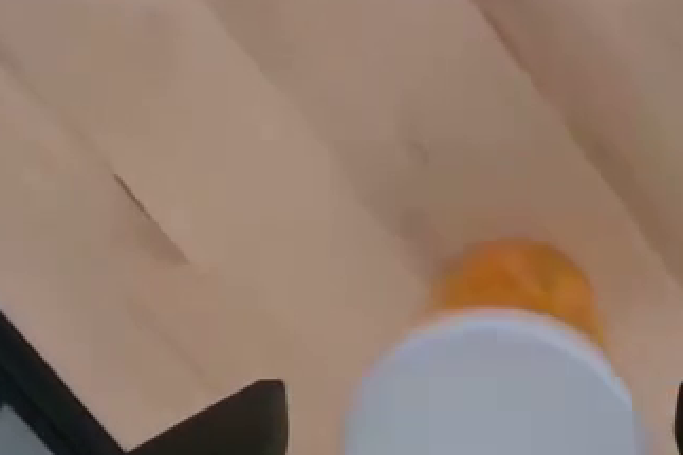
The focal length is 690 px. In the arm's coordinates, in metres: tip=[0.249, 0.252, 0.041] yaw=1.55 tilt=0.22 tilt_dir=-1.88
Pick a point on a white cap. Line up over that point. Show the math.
White cap: at (493, 428)
Spot straight below the gripper: (490, 406)
Error right in the picture ≈ 0.002 m
Error up in the picture ≈ 0.002 m
Picture right, in the arm's axes = (cos(yaw), sin(yaw)) = (cos(1.55), sin(1.55)) = (0.021, 1.000)
Picture up, in the arm's axes = (-sin(yaw), cos(yaw)) = (-1.000, 0.021)
Move = error right · picture right + error up · picture up = 0.002 · (0.021, 1.000) + 0.002 · (-1.000, 0.021) = (-0.002, 0.002) m
Target = tip + move = (0.249, 0.252) + (-0.002, 0.002) = (0.247, 0.254) m
Length of the move = √((-0.002)² + 0.002²) = 0.003 m
Already lined up (within 0.02 m)? 0.003 < 0.02, so yes
